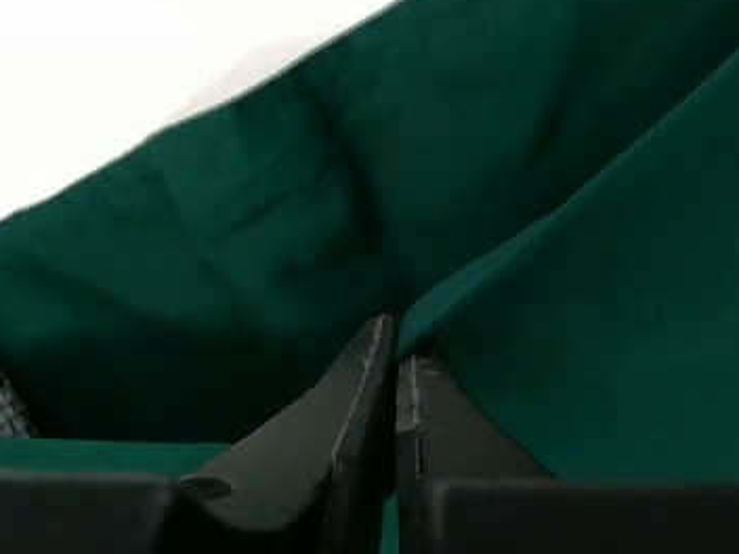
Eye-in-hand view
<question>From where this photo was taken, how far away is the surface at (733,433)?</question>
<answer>22.8cm or so.</answer>
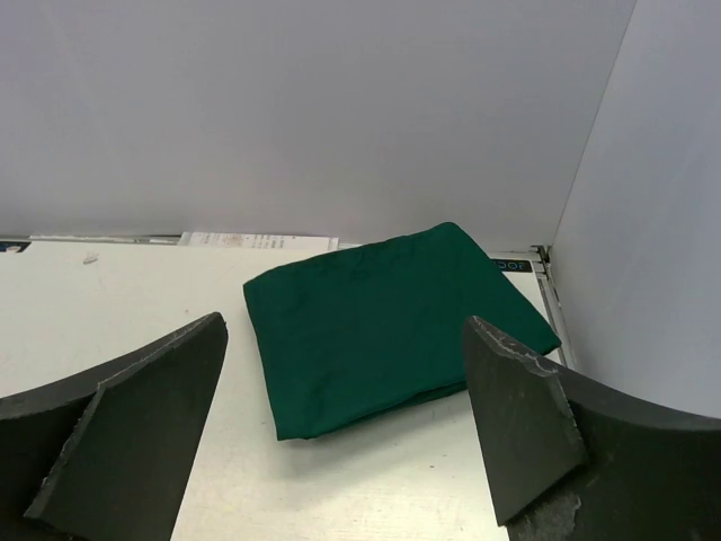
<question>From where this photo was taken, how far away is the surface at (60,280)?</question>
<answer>80.1cm or so.</answer>
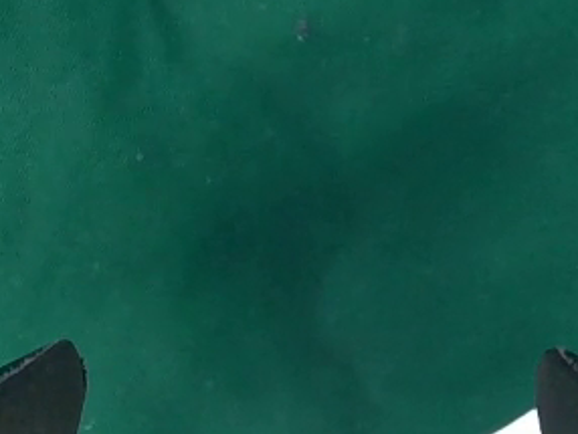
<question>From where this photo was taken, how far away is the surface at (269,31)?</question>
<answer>18.2cm or so.</answer>
